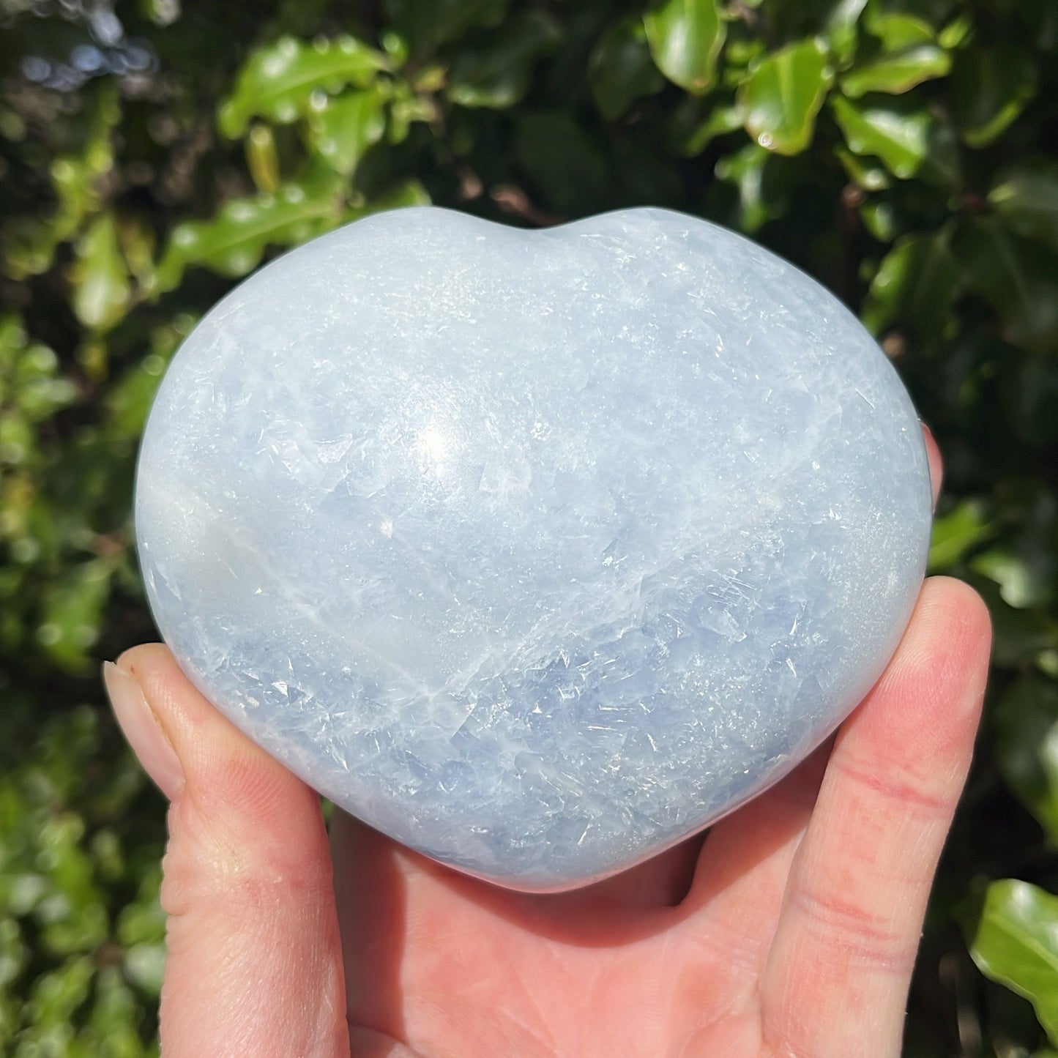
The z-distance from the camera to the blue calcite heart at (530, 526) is seven inches.
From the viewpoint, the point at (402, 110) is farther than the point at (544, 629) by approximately two inches.
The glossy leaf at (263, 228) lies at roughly ten inches from the camera.
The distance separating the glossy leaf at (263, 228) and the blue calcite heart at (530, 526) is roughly three inches.
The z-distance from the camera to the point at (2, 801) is eleven inches.
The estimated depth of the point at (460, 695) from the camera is eight inches.
